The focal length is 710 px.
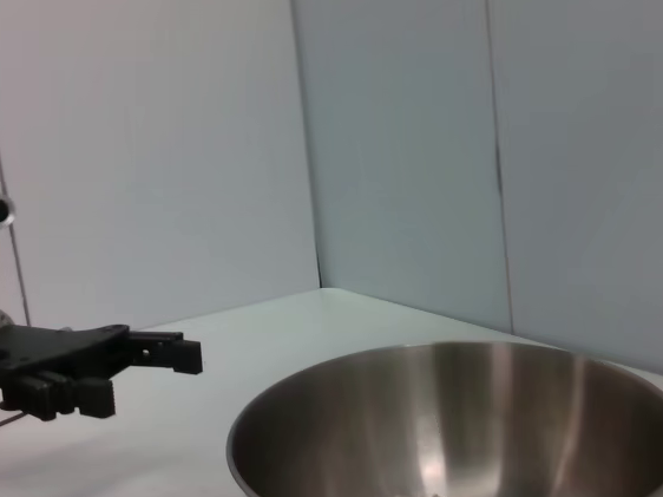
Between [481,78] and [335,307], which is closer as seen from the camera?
[481,78]

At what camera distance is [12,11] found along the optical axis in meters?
0.80

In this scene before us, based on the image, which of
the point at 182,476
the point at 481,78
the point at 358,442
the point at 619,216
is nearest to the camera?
the point at 358,442

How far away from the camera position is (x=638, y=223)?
592 millimetres

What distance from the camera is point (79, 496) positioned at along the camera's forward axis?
1.650 ft

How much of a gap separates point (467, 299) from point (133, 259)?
42.1 centimetres

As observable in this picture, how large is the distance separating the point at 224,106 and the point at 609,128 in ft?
1.70

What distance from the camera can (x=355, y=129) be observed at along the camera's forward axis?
2.994 feet

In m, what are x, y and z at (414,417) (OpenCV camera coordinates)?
(0.051, 0.104, 0.441)

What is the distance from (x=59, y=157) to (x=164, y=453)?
1.441ft

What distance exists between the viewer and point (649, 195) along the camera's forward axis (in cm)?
57.9

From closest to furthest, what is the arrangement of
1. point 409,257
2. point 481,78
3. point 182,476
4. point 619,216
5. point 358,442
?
point 358,442 < point 182,476 < point 619,216 < point 481,78 < point 409,257

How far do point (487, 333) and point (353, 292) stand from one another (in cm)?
27.6

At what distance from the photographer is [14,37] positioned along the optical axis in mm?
808

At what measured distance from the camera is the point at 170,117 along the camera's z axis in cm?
91.0

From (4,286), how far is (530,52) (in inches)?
24.88

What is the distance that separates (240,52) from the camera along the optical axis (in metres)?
0.94

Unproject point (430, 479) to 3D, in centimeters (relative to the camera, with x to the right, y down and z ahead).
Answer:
(6.0, 14.0, 43.6)

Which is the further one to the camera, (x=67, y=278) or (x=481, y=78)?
(x=67, y=278)

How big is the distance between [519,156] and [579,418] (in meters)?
0.34

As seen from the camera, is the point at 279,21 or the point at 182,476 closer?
the point at 182,476

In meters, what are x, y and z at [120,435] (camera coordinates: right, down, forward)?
(-0.174, 0.154, 0.601)

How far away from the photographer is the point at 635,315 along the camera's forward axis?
0.62m
